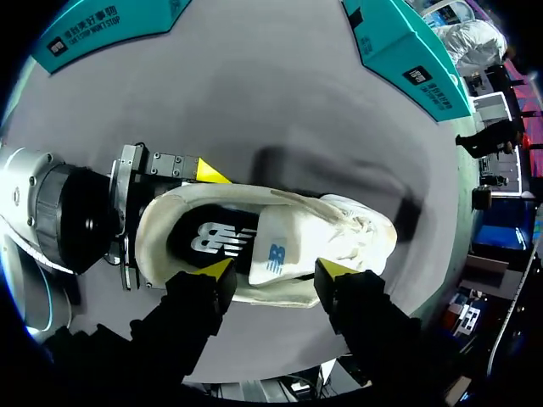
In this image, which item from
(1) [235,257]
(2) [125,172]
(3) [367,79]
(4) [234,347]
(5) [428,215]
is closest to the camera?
(2) [125,172]

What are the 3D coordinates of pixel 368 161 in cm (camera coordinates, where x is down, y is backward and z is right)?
(-5.3, -25.2, 14.6)

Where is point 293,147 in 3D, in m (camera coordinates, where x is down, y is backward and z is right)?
(-0.058, -0.215, 0.022)

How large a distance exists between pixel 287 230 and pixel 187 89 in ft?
0.653

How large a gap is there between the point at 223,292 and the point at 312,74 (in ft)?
0.931

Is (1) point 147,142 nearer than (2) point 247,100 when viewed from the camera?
Yes

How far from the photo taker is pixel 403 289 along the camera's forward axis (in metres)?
0.307

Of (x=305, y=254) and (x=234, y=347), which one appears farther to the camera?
(x=234, y=347)

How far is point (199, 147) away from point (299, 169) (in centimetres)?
12.1

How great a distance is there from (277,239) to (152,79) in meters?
0.248

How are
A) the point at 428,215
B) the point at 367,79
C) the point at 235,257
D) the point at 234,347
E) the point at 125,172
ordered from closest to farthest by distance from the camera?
the point at 125,172
the point at 235,257
the point at 234,347
the point at 367,79
the point at 428,215

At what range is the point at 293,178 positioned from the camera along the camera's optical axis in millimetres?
216

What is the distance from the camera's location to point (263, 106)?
0.203 m

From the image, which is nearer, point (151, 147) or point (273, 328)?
point (151, 147)

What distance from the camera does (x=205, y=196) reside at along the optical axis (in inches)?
4.29

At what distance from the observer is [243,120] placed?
0.644 ft

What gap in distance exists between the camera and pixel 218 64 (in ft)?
0.599

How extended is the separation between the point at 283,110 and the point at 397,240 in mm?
307

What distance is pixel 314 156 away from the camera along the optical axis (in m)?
0.224

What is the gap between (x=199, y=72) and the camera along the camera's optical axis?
176 mm

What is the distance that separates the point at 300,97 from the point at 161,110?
180mm

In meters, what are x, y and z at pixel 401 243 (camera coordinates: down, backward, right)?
(0.098, -0.289, 0.255)

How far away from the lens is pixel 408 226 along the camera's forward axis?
294 mm
